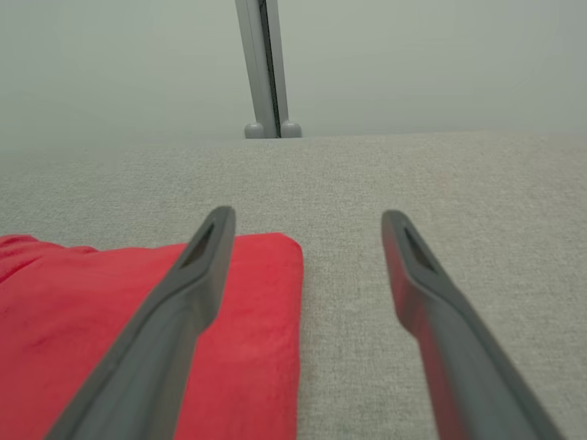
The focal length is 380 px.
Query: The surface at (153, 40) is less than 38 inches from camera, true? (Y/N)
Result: Y
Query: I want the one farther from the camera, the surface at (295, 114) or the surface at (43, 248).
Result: The surface at (295, 114), I'd say.
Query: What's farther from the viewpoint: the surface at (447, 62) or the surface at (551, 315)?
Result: The surface at (447, 62) sits farther back.
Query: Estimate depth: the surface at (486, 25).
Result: Somewhere near 21.8 inches.
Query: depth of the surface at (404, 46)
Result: It's about 23.3 inches away.
